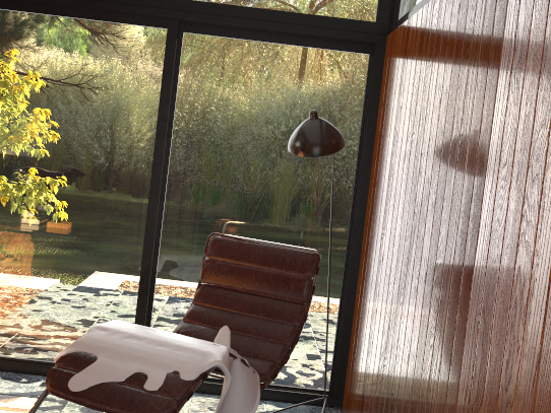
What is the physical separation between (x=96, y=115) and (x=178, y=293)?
1030mm

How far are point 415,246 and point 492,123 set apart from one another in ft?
3.10

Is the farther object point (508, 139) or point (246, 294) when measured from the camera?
point (246, 294)

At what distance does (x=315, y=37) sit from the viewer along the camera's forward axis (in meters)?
4.67

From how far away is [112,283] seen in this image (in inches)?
185

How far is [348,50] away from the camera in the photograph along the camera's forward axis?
4.70m

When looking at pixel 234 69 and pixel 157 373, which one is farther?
pixel 234 69

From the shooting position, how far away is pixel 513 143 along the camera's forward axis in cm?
218

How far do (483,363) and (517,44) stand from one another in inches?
31.4

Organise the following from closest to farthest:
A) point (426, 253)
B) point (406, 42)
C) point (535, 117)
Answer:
1. point (535, 117)
2. point (426, 253)
3. point (406, 42)

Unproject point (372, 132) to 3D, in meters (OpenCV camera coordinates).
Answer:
(0.50, -0.39, 4.68)

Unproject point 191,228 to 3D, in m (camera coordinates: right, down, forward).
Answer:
(-0.44, 0.12, 4.75)

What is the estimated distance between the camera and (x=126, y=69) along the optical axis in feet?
15.2

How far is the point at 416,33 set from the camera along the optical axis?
376 centimetres

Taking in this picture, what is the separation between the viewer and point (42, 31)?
4617mm

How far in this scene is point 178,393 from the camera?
3.16 m

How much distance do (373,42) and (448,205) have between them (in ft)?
6.68

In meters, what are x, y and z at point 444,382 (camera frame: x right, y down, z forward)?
(0.49, 0.50, 2.60)

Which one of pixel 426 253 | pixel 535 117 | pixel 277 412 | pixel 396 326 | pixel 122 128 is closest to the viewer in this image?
pixel 535 117

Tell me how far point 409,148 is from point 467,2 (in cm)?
87

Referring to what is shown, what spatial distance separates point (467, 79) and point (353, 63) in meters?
2.01

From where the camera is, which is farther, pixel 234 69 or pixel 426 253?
pixel 234 69

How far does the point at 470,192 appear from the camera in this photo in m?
2.55
